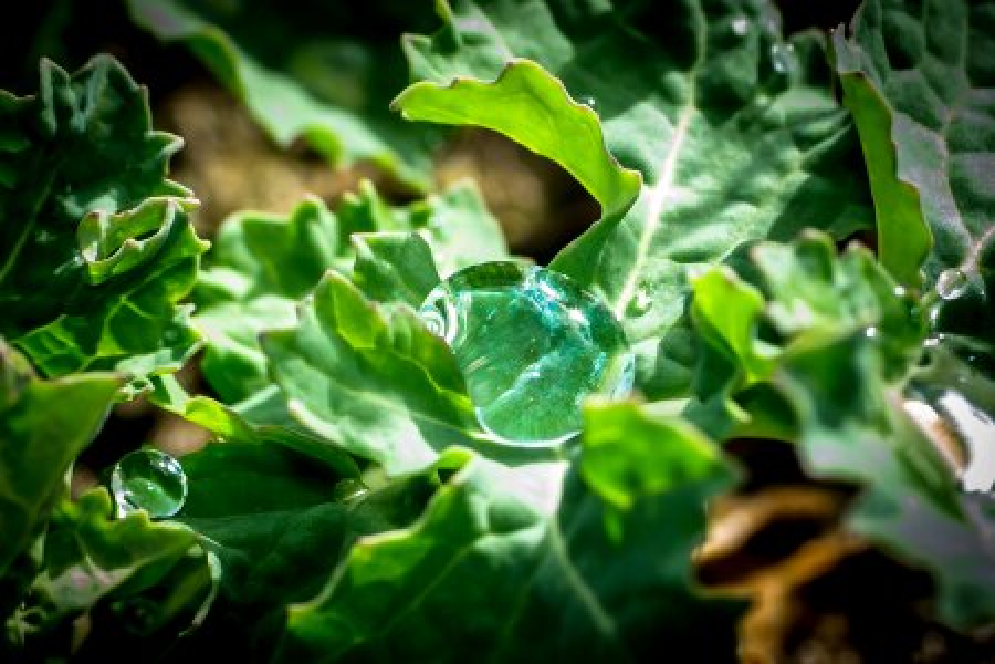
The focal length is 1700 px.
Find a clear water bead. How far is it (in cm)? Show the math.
Position in the image: (529, 348)
Opposite edges: (441, 284), (615, 397)
Span in pixels = √((615 − 441)² + (397 − 284)²) = 207 px
Actual span ≈ 1.0 cm
Depth = focal length × actual span ÷ span in pixels = 1700 × 1.0 ÷ 207 = 8.2 cm
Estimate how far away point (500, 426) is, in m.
0.081
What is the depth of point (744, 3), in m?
0.096
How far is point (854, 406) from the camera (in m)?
0.066
